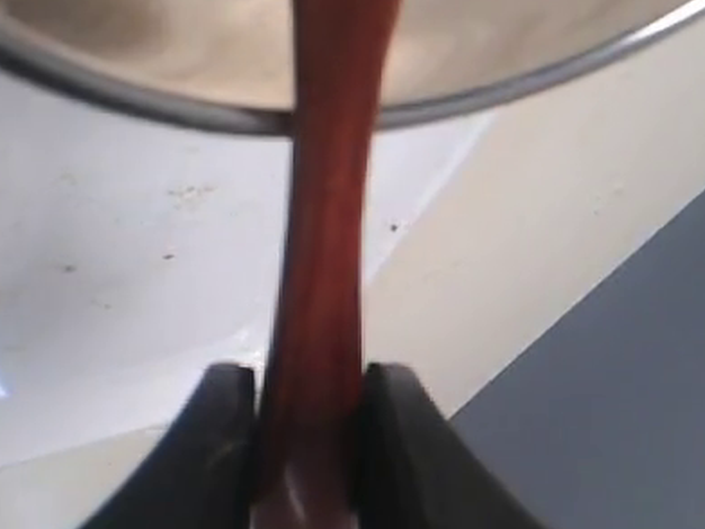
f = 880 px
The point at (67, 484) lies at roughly 32.8 cm from the camera.
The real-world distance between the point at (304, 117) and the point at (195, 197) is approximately 11.7 cm.
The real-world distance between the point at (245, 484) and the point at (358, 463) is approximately 1.9 cm.
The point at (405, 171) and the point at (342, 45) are 14.9 cm apart.
